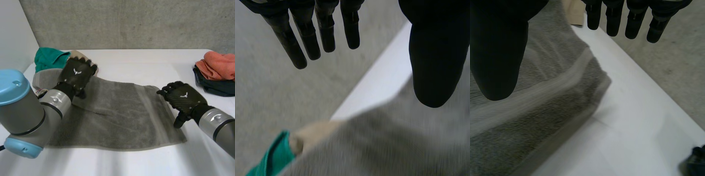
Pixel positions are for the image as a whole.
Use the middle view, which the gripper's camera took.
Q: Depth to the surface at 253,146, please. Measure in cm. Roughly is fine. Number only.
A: 55
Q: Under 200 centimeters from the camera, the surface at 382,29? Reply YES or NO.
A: YES
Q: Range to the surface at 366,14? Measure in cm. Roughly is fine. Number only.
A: 78
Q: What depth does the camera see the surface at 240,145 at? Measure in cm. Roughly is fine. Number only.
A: 54
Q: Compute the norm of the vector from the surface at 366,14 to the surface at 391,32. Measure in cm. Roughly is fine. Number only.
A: 18
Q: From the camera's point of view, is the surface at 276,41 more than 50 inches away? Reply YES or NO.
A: NO
